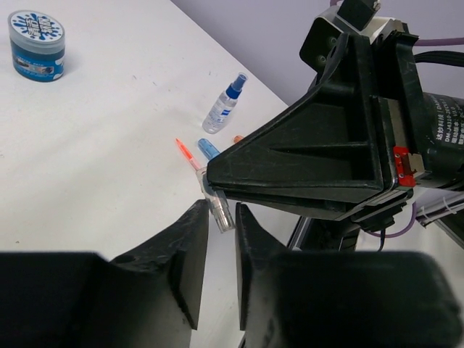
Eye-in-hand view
**Range to the thin orange pen at <183, 148>?**
0.481 m

**How far does the small spray bottle at <214, 122> lie from the point of view of this shot?**
0.509 m

**Would the small spray bottle at <214, 122> go between two walls 0.04 m apart? (yes/no)**
yes

